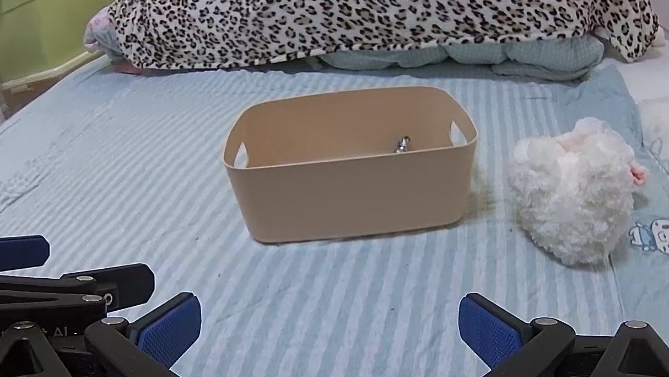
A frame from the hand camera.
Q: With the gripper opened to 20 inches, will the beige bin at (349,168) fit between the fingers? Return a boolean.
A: true
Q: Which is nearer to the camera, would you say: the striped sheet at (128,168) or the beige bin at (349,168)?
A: The beige bin, I think.
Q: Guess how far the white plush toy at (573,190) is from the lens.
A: The camera is 15.3 inches from the white plush toy at (573,190).
